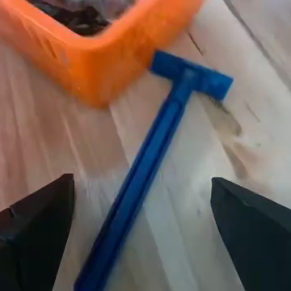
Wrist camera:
Figure out if the end effector must move up or down in its own image frame to point at the blue razor near (155,154).
up
Find the left/right offset of the blue razor near (155,154) relative to the tips of the gripper. I need it in mm.
right by 4 mm
